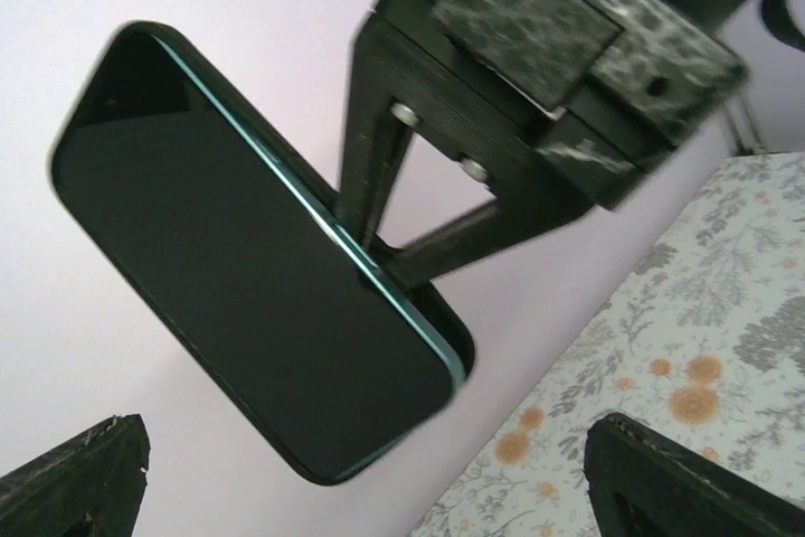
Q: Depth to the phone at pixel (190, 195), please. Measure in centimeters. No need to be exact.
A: About 15 cm from the camera.
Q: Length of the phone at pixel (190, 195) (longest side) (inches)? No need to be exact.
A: 6 in end to end.
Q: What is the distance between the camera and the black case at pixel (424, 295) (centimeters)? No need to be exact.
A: The black case at pixel (424, 295) sits about 14 cm away.
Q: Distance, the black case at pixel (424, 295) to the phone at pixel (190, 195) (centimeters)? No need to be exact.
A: My estimate is 8 cm.
